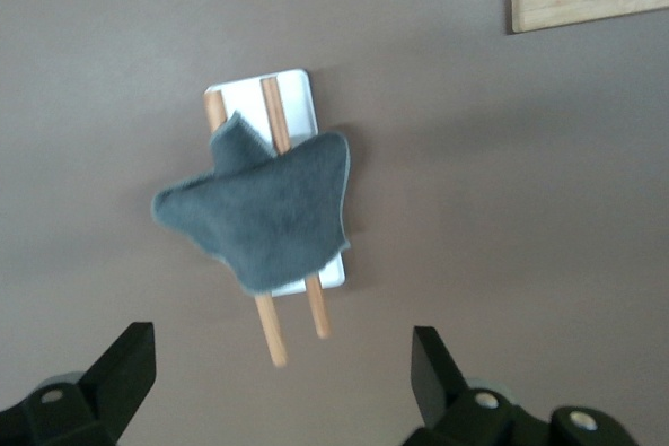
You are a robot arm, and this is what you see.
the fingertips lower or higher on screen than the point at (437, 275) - lower
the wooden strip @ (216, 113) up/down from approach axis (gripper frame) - 101mm up
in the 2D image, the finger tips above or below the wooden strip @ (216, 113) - below
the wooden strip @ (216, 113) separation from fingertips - 206mm
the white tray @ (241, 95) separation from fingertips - 319mm
